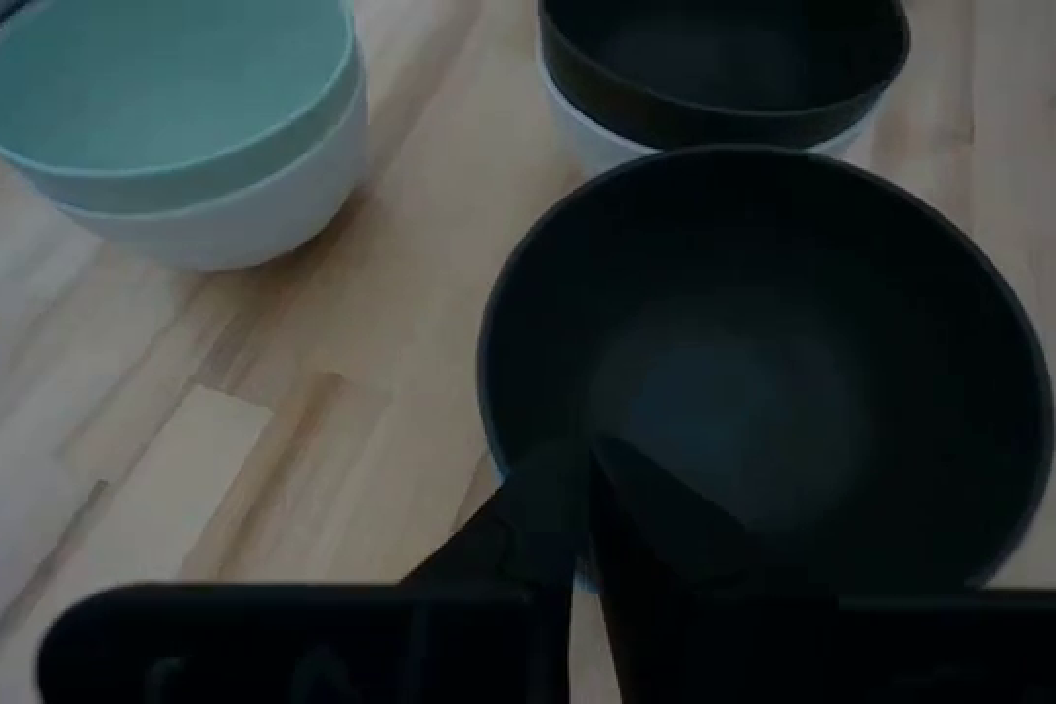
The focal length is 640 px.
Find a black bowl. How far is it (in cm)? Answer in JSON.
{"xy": [749, 319], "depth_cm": 23.4}
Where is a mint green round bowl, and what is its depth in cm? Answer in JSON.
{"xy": [145, 100], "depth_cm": 30.5}
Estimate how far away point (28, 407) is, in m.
0.280
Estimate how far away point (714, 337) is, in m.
0.235
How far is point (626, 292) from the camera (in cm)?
23.1
